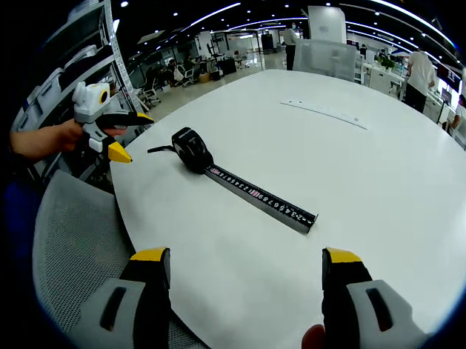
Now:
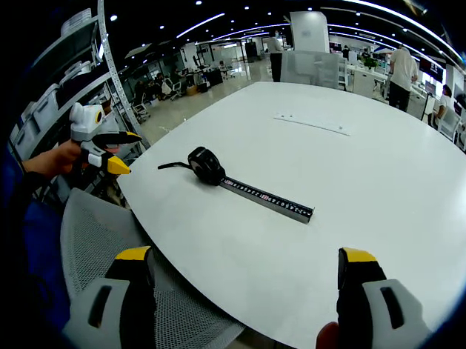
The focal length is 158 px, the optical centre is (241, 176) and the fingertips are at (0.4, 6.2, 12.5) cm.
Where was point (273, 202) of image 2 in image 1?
[264, 201]
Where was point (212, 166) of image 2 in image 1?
[195, 150]
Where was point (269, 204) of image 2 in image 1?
[259, 204]
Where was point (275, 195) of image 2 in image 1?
[268, 192]
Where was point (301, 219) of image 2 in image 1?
[299, 227]
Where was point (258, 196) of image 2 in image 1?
[246, 192]
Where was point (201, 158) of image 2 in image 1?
[183, 139]
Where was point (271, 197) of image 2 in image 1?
[263, 194]
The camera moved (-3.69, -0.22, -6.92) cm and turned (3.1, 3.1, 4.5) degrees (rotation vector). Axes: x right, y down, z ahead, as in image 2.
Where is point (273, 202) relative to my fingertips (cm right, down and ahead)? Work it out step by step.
Match in image 1: (264, 201)
Lens distortion: small
Without the rotation = (264, 201) rotated by (-3.1, -3.1, -4.5) degrees = (258, 208)
Disparity in x = 258 − 273 = -15 px
Pixels from centre = 258 − 241 = 17 px
Depth = (focal length × move right − pixels from centre × move ahead) / disparity = (158 × (-3.69) − 17 × (-6.92)) / (-15) = (-583.02 − (-117.64)) / (-15) = -465.38 / (-15) = 31.0 cm
Right of the camera = (x − centre x) × depth / focal length = (273 − 241) × 31.0 / 158 = 6.3 cm
Down from the camera = (y − centre y) × depth / focal length = (202 − 176) × 31.0 / 158 = 5.1 cm
From the fingertips = (right, down, depth) − fingertips = (6.3, 5.1, 31.0) − (0.4, 6.2, 12.5) = (5.9, -1.1, 18.5) cm
Between the fingers? no
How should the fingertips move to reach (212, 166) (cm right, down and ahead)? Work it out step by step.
Match in image 1: (195, 150)
Lens distortion: small
Without the rotation = (195, 150) rotated by (-3.1, -3.1, -4.5) degrees = (184, 162)
Disparity in x = 184 − 212 = -28 px
Pixels from centre = 184 − 241 = -57 px
Depth = (focal length × move right − pixels from centre × move ahead) / disparity = (158 × (-3.69) − (-57) × (-6.92)) / (-28) = (-583.02 − 394.44) / (-28) = -977.46 / (-28) = 34.9 cm
Right of the camera ≈ -6.6 cm
Down from the camera ≈ -2.4 cm
From the fingertips = (right, down, depth) − fingertips = (-6.6, -2.4, 34.9) − (0.4, 6.2, 12.5) = (-7.0, -8.6, 22.4) cm
Between the fingers? no
